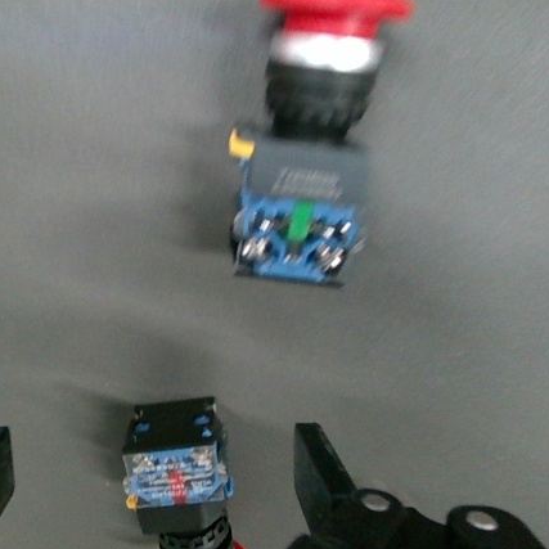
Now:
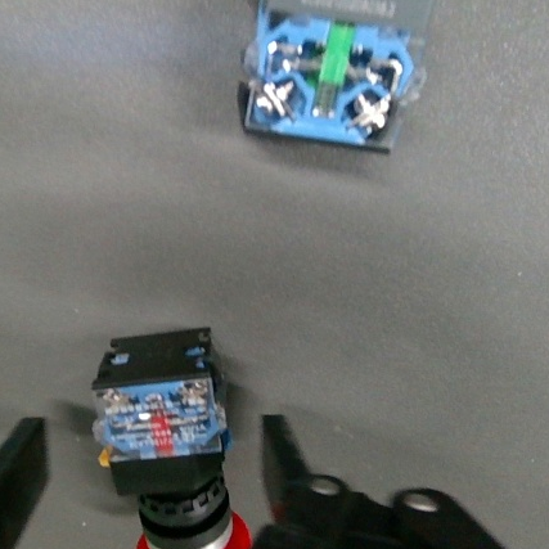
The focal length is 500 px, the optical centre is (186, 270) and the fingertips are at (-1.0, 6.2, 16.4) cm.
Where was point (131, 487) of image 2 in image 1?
[154, 528]
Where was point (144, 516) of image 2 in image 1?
out of view
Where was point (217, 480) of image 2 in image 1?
[222, 519]
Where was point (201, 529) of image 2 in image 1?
out of view
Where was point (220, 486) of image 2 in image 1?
[224, 524]
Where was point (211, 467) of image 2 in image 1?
[216, 510]
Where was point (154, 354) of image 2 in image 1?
[170, 423]
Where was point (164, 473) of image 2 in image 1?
[180, 516]
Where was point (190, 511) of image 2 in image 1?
[200, 545]
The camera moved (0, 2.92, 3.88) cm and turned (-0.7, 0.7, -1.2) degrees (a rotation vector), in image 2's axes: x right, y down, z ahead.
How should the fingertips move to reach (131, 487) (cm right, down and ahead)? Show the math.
Same point in image 1: (154, 528)
Lens distortion: small
Without the rotation = (154, 528) rotated by (0.7, -0.7, 1.2) degrees = (143, 520)
Parallax in y = 520 − 487 = 33 px
Pixels from centre = 520 − 270 = 250 px
Depth = (focal length × move down − pixels from centre × move ahead) ÷ parallax = (500 × 2.92 − 250 × 3.88) ÷ 33 = (1460 − 970) ÷ 33 = 490 ÷ 33 = 14.8 cm
Right of the camera = (x − centre x) × depth ÷ focal length = (131 − 186) × 14.8 ÷ 500 = -1.6 cm
Down from the camera = (y − centre y) × depth ÷ focal length = (487 − 270) × 14.8 ÷ 500 = 6.4 cm
From the fingertips = (right, down, depth) − fingertips = (-1.6, 6.4, 14.8) − (-1.0, 6.2, 16.4) = (-0.6, 0.2, -1.6) cm
Between the fingers? yes
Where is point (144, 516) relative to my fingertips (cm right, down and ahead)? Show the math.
Same point in image 1: out of view, so can't triangulate
Depth by eye ≈ 15.5 cm
Right of the camera = (x − centre x) × depth ÷ focal length = (144 − 186) × 15.5 ÷ 500 = -1.3 cm
Down from the camera = (y − centre y) × depth ÷ focal length = (516 − 270) × 15.5 ÷ 500 = 7.6 cm
From the fingertips = (right, down, depth) − fingertips = (-1.3, 7.6, 15.5) − (-1.0, 6.2, 16.4) = (-0.3, 1.4, -0.9) cm
Between the fingers? maybe
